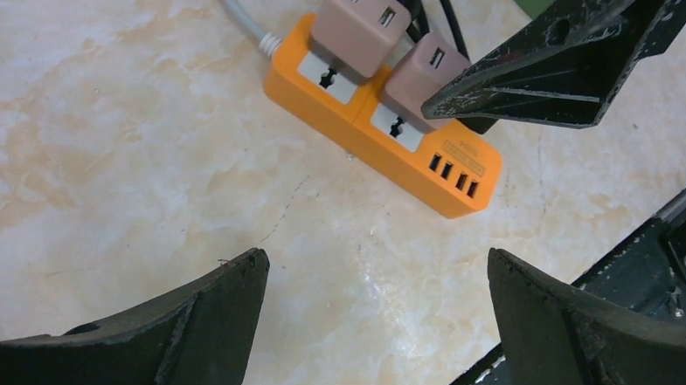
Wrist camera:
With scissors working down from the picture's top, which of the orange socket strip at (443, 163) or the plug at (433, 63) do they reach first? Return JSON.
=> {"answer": "the plug"}
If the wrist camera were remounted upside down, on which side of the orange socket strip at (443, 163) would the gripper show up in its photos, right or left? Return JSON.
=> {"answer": "right"}
